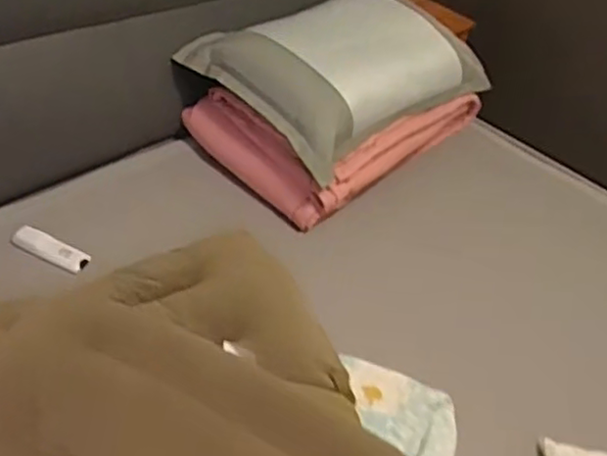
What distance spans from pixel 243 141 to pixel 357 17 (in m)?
0.471

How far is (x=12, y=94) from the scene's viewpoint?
51.68 inches

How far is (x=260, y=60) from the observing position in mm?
1444

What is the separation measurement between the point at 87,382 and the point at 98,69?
84.2 cm

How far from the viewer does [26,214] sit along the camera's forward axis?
1369 mm

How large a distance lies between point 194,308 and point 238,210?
0.378m

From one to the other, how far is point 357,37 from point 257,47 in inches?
11.35

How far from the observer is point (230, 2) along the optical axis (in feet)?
5.096

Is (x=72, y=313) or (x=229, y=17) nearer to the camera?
(x=72, y=313)

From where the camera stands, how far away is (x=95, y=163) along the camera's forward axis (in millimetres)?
1492

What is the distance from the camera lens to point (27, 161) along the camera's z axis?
138.2 centimetres

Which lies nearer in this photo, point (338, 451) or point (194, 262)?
point (338, 451)

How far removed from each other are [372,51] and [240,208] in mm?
484

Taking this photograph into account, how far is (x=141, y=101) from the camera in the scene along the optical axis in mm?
1519

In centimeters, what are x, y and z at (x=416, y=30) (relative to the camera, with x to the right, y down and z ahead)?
(27.4, -47.9, 163.3)

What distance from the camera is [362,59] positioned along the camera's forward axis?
1.548 metres

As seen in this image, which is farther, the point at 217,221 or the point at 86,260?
the point at 217,221

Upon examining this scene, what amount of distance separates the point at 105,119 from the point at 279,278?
59.5 cm

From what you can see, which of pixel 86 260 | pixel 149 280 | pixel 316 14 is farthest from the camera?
pixel 316 14

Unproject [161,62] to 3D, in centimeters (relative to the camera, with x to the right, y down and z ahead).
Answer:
(-32.9, -38.2, 152.2)

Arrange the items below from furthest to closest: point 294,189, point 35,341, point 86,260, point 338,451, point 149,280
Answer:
point 294,189 > point 86,260 > point 149,280 > point 35,341 > point 338,451

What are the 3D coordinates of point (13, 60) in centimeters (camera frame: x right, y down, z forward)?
(-57.3, -33.0, 128.9)

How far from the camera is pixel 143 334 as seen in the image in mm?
867
